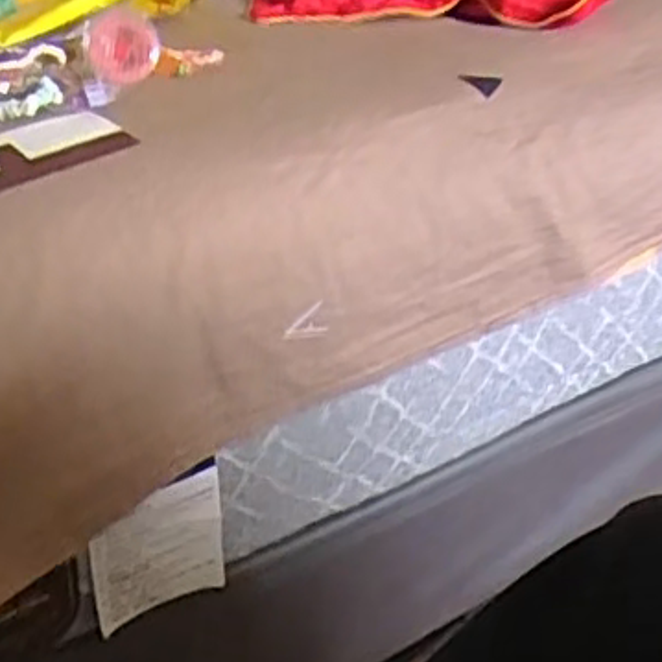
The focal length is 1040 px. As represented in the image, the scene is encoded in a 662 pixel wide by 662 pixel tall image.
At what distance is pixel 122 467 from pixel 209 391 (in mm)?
59

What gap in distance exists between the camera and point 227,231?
1.778ft

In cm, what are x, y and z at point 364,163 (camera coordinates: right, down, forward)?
(1.9, -9.5, 59.0)

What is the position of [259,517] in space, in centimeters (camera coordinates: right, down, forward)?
(-4.2, 11.0, 61.5)

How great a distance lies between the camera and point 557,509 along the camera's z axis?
832 mm

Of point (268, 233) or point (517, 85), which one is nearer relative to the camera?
point (268, 233)

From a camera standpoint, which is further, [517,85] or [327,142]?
[517,85]

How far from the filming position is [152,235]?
51.8cm

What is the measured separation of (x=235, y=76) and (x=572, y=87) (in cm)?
22.7

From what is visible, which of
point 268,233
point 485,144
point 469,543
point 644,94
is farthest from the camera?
point 469,543

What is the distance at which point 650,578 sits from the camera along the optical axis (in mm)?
443

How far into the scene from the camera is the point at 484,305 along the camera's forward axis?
0.66 meters

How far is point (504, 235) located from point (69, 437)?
29.2 cm

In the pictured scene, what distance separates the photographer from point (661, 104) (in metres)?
0.71

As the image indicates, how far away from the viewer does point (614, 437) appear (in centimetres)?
82.3

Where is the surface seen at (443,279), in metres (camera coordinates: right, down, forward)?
(0.068, -0.031, 0.626)

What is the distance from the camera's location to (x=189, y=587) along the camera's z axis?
602mm

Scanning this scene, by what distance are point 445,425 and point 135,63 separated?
301 mm

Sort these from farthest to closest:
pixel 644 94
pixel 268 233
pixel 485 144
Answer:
pixel 644 94 > pixel 485 144 > pixel 268 233

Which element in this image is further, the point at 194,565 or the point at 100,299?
the point at 194,565

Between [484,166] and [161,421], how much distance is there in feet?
0.83

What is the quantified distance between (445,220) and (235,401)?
162 mm

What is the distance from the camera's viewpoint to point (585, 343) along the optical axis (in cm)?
73.8
